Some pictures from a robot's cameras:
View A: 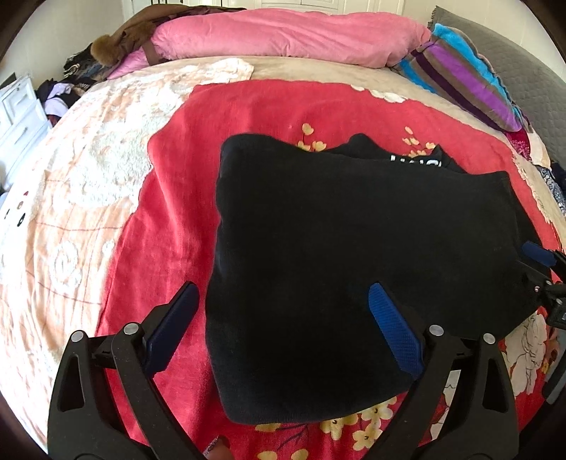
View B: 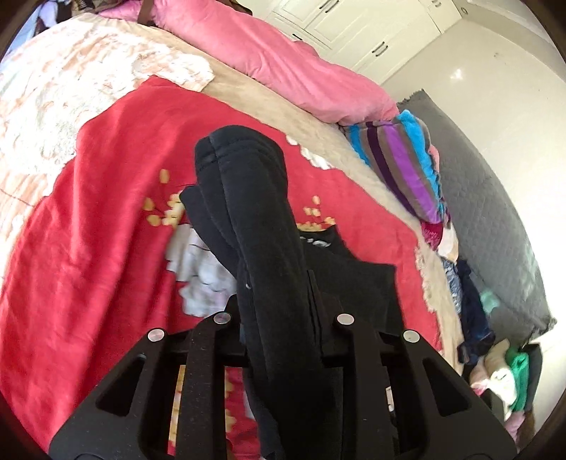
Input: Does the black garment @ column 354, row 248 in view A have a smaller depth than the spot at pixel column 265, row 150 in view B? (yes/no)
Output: no
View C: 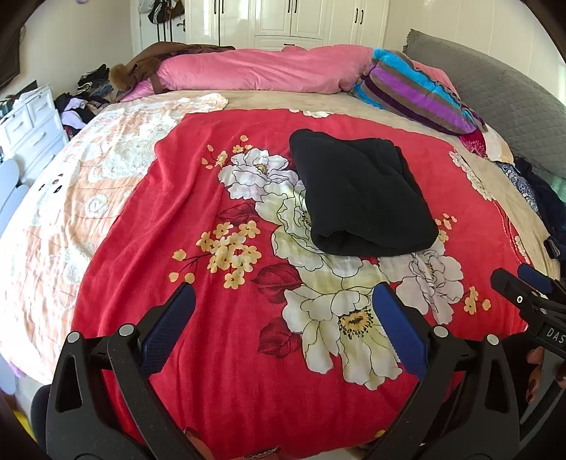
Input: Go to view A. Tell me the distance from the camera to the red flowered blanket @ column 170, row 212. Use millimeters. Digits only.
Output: 168
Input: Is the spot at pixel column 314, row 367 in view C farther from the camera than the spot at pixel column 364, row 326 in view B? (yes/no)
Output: yes
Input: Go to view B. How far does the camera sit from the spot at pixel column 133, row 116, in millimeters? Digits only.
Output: 195
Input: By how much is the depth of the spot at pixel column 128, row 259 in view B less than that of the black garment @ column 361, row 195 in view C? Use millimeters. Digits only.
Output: 105
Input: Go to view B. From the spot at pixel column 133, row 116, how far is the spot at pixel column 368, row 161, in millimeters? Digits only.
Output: 751
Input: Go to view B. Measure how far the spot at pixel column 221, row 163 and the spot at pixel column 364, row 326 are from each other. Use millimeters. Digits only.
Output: 95
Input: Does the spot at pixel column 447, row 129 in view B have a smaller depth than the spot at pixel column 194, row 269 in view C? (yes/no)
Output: no
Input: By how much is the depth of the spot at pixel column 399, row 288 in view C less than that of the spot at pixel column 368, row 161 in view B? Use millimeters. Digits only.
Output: 511
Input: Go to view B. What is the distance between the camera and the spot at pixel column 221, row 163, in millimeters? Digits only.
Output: 99
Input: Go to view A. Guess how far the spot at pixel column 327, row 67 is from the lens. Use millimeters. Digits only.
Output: 464
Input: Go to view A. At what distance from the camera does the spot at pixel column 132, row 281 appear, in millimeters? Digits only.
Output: 140
